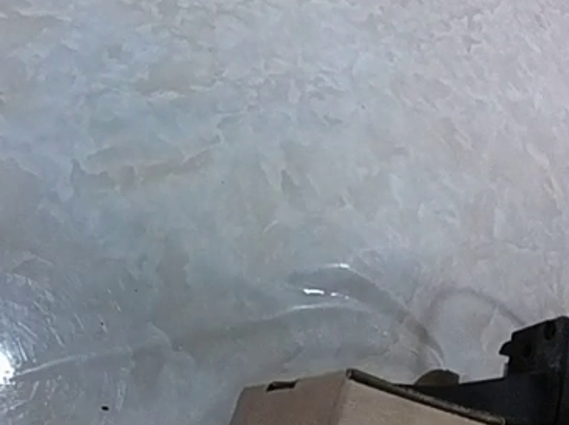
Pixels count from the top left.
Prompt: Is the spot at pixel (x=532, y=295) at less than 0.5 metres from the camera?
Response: yes

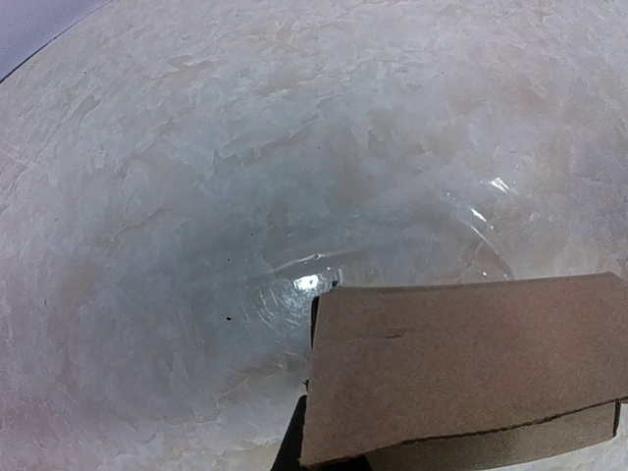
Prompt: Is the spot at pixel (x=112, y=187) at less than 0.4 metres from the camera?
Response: yes

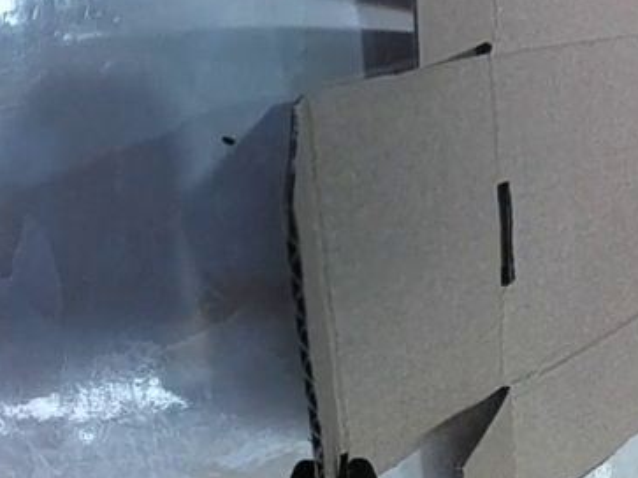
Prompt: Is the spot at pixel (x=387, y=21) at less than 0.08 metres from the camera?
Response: no

